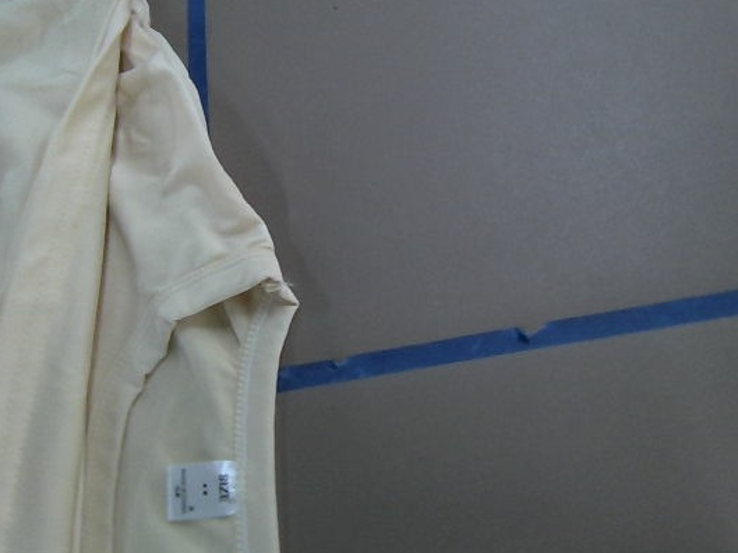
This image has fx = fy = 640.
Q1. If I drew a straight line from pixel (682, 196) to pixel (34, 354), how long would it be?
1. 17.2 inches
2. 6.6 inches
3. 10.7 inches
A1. 3

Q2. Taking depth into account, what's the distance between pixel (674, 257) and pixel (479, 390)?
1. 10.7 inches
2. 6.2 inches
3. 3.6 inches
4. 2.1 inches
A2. 3

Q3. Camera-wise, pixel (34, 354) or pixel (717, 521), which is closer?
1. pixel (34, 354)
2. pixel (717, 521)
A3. 2

